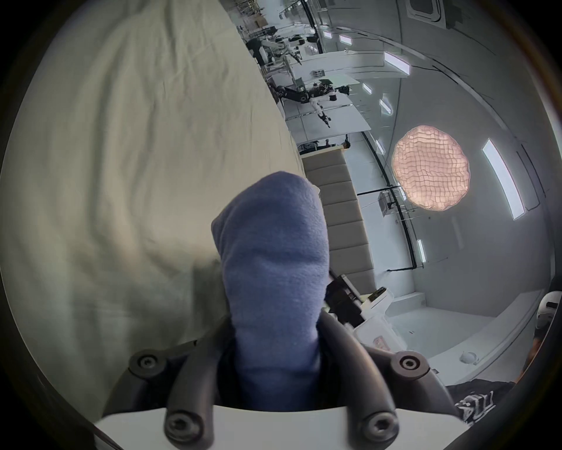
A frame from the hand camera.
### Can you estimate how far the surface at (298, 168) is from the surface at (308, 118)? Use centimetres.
The distance is about 279.6 cm.

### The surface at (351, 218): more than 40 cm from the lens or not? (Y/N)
Y.

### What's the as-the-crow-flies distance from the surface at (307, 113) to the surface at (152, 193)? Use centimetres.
About 387.9 cm.

